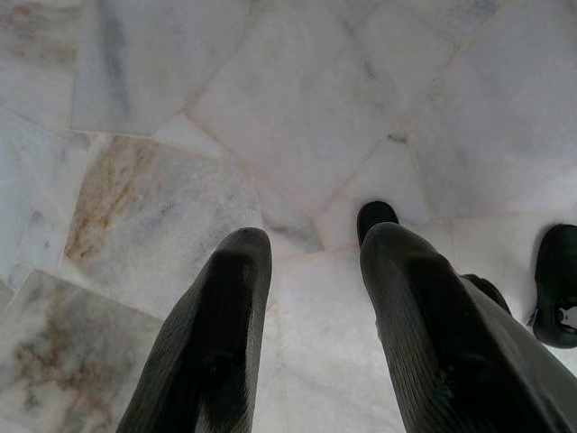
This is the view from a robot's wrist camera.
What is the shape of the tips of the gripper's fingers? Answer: Rounded
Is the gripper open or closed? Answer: Open
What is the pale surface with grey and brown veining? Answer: It is a floor made of marble pieces.
Looking at this photo, is the white marble floor at x=297, y=100 or the spot at x=405, y=237 farther from where the picture was taken? Answer: The white marble floor at x=297, y=100 is further away.
